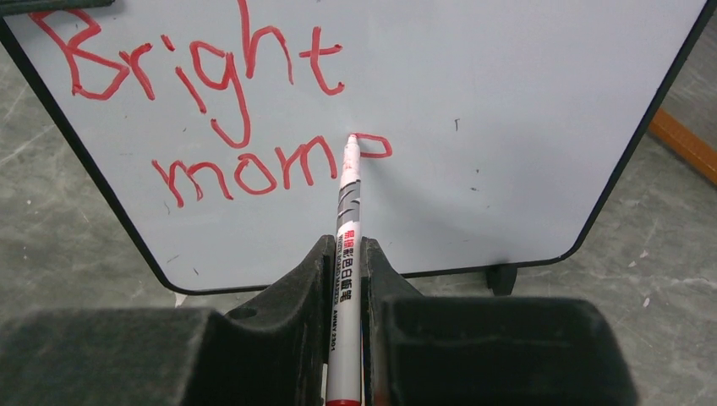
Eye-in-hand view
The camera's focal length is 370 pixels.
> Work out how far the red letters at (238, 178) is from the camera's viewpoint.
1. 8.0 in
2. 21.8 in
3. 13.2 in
1
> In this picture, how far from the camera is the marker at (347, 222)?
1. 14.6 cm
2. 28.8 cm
1
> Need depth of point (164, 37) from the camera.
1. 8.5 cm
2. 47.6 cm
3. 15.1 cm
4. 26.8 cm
3
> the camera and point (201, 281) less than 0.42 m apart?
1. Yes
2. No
1
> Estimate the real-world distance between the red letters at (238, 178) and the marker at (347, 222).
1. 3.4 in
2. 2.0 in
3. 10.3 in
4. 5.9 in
1
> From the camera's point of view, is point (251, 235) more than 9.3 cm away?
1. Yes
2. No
1
